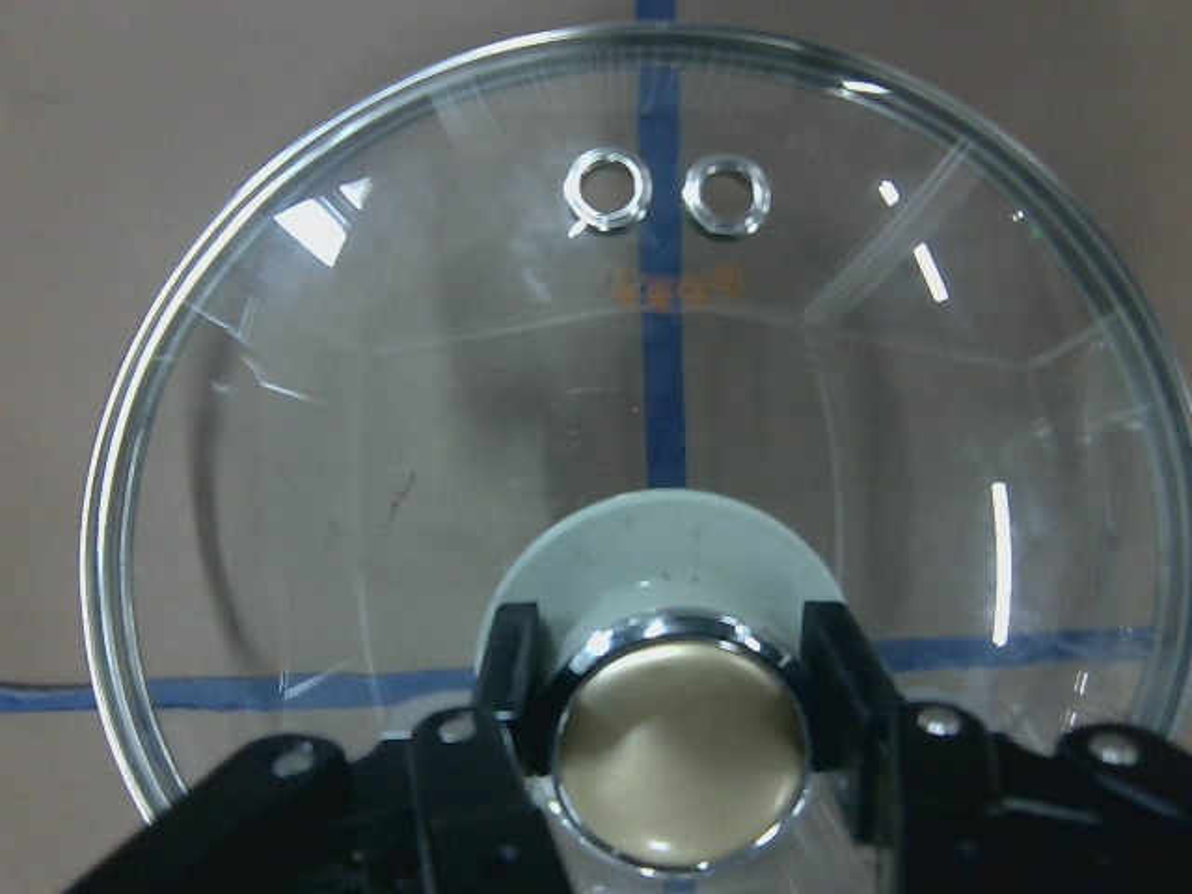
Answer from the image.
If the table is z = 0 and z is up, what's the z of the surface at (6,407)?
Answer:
Measured up from the table, the surface at (6,407) is at 0.0 in.
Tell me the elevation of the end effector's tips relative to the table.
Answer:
The fingertips are 4.1 in off the table.
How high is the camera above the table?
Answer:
The lens's height over the table is 10.0 in.
